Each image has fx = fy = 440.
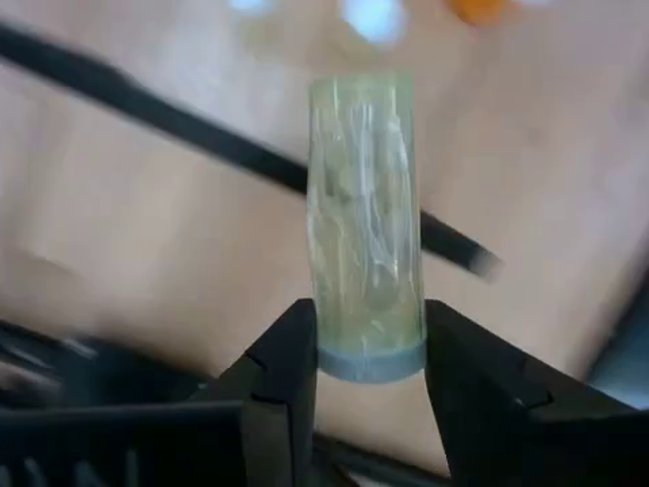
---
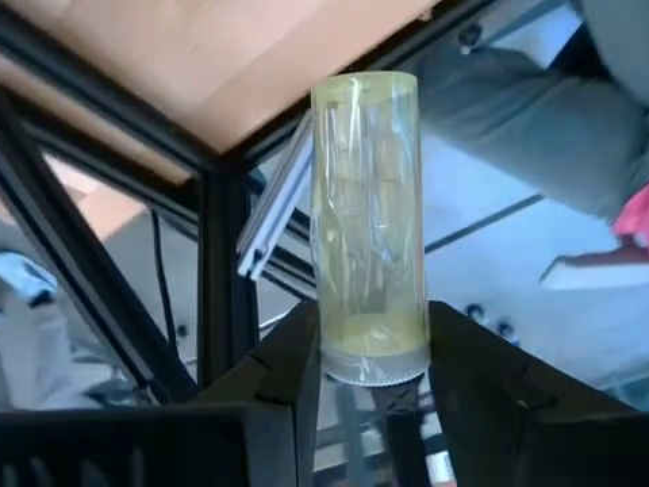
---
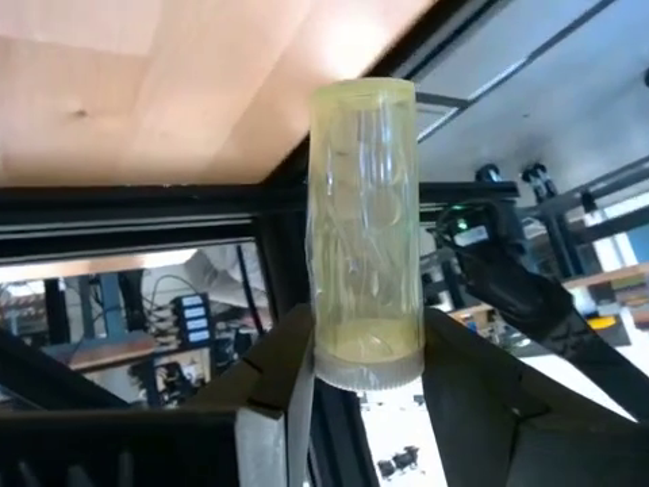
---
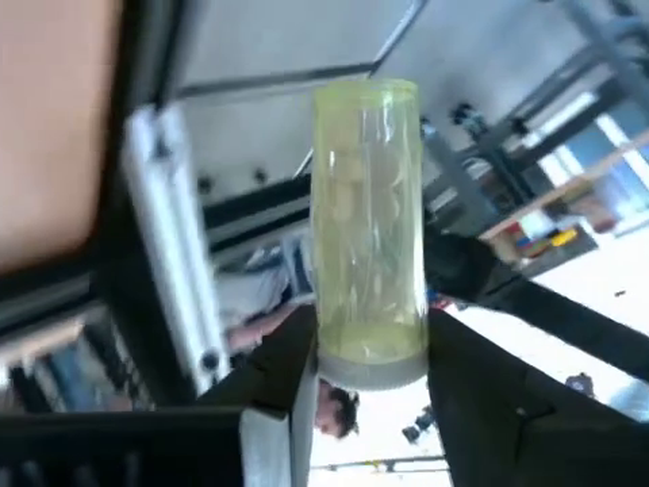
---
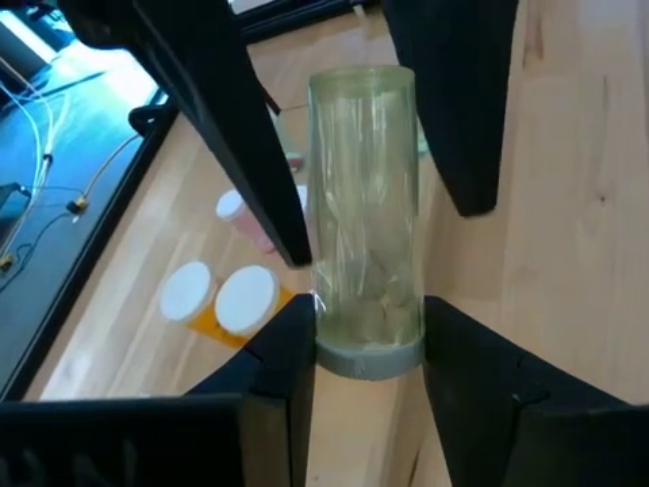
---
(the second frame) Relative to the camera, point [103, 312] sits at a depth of 219 mm.
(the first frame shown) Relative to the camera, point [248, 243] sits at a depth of 344 mm.
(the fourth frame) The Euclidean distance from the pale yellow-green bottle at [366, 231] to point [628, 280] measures 3459 mm.
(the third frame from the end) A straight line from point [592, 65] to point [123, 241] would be 2350 mm long.
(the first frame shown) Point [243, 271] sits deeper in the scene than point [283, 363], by 276 mm.
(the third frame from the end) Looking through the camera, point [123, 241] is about 286 mm away.
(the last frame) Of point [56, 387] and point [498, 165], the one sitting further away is point [56, 387].
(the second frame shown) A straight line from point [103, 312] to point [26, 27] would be 173 mm long.
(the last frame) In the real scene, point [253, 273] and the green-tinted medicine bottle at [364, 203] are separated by 203 mm, point to point.
